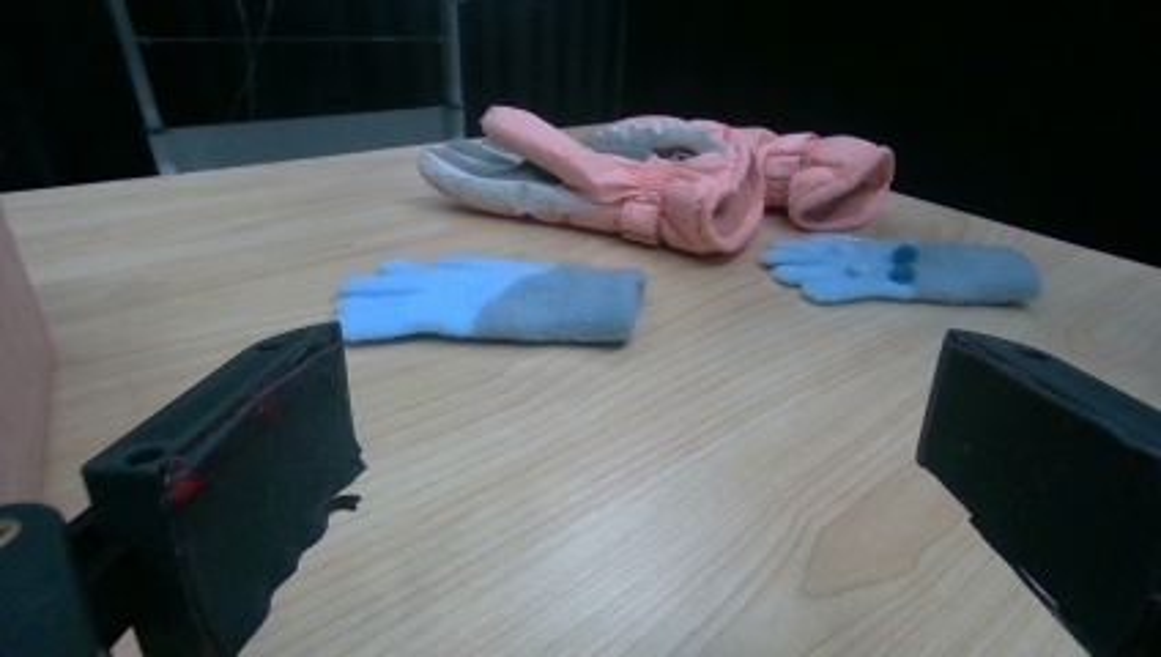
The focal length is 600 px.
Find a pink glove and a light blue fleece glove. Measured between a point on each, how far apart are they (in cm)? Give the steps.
Pink glove: pixel (683, 201), depth: about 30.9 cm
Light blue fleece glove: pixel (844, 266), depth: about 31.6 cm
Offset in the image plane: about 9.4 cm
Depth offset = 31.6 - 30.9 = 0.7 cm
Straight-line distance = sqrt(offset in the image plane^2 + depth offset^2) = sqrt(9.4^2 + 0.7^2) = 9.4 cm
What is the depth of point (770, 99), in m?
1.051
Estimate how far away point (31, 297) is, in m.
0.210
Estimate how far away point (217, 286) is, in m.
0.281
